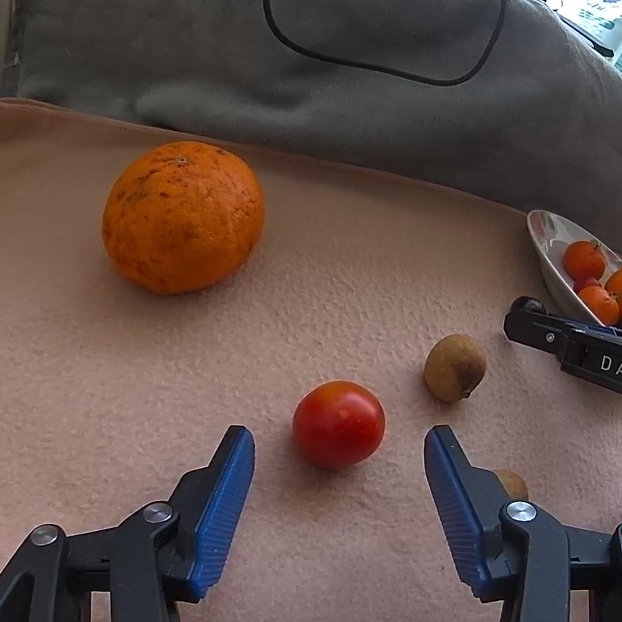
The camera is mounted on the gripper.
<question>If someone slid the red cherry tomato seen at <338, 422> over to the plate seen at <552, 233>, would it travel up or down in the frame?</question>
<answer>up</answer>
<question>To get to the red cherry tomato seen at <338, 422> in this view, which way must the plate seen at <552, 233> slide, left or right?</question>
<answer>left</answer>
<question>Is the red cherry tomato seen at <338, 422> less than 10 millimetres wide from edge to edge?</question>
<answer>No</answer>
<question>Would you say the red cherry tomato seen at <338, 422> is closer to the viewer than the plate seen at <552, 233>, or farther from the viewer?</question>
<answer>closer</answer>
